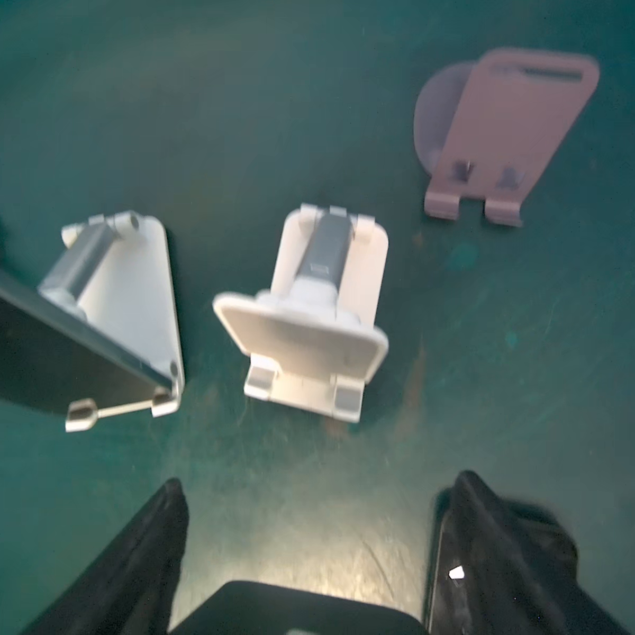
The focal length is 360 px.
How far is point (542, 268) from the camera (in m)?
0.22
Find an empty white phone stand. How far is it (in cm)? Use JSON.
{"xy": [311, 330], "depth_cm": 13.2}
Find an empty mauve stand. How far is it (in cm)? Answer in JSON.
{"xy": [511, 138], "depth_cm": 18.6}
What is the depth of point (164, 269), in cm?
23.0
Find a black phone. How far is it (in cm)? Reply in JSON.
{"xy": [453, 598], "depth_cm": 19.5}
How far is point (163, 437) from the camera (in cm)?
22.4
